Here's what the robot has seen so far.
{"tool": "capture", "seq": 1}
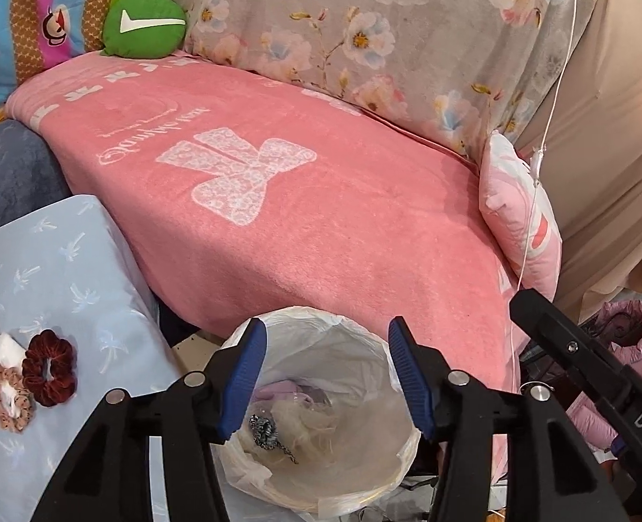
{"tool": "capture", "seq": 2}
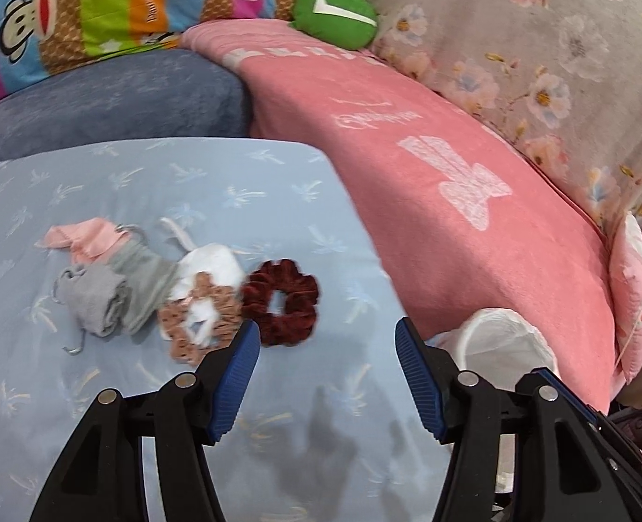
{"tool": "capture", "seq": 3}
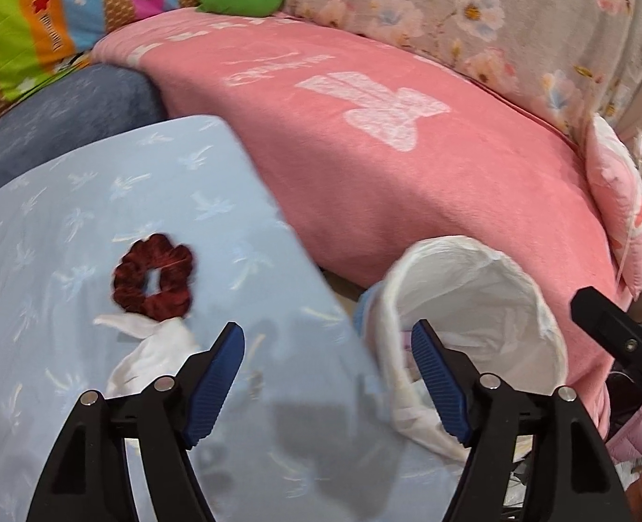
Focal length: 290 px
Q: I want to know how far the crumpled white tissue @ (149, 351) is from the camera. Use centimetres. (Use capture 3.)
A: 16.3 centimeters
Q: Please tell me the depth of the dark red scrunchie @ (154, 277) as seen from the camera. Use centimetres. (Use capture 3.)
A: 22.8 centimeters
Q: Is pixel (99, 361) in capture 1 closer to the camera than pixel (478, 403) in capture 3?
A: nope
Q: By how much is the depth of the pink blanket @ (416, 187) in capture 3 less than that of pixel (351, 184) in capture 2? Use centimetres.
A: 15.0 centimeters
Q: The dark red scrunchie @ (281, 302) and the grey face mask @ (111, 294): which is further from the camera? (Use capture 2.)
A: the dark red scrunchie
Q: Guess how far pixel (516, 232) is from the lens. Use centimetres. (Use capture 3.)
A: 30.3 centimeters
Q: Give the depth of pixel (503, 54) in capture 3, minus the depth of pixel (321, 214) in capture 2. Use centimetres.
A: 17.9 centimeters
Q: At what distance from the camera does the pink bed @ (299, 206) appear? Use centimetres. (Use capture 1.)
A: 44.1 centimeters
